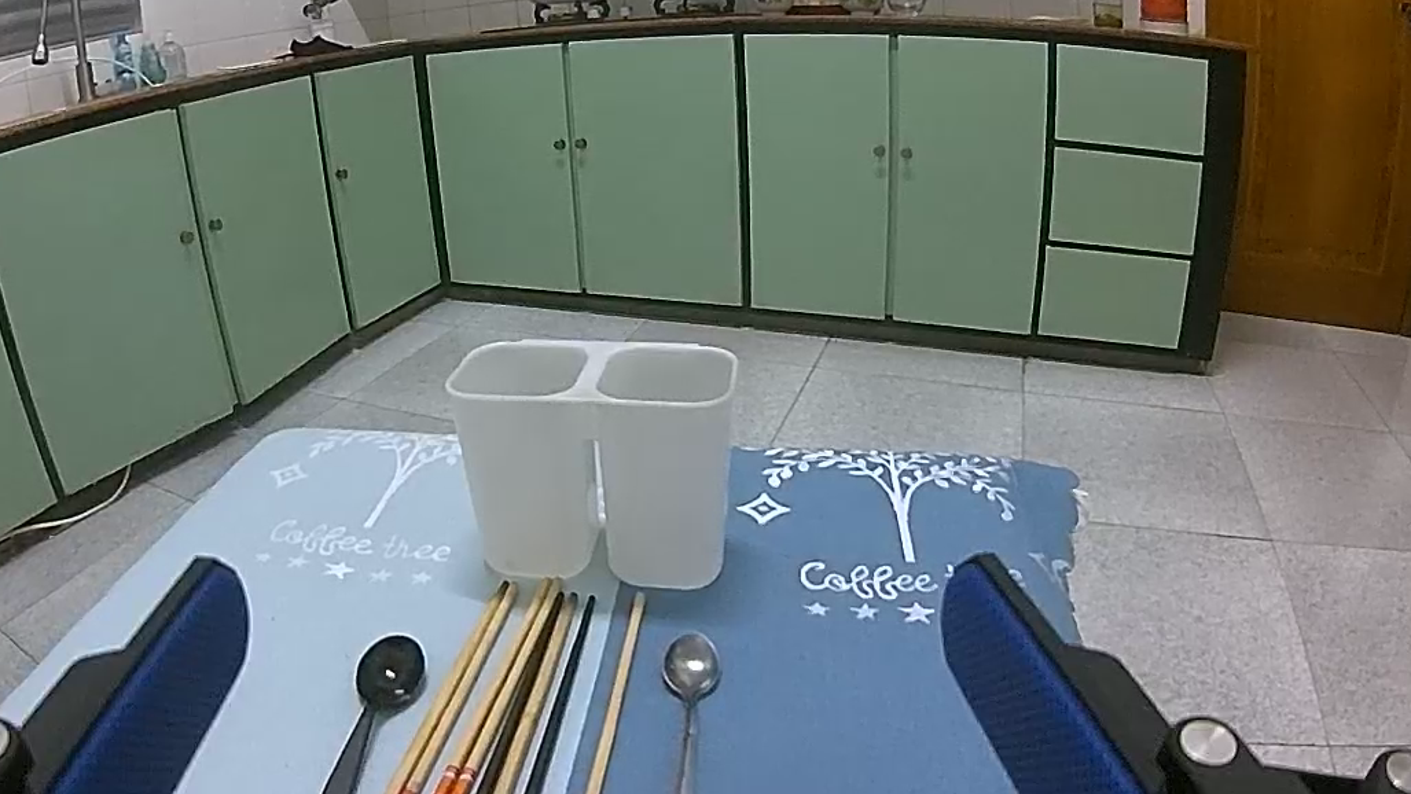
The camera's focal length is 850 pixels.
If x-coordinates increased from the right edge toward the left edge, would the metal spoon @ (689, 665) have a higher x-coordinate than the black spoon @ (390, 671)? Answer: no
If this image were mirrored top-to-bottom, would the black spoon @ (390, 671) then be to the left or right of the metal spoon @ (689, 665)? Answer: left
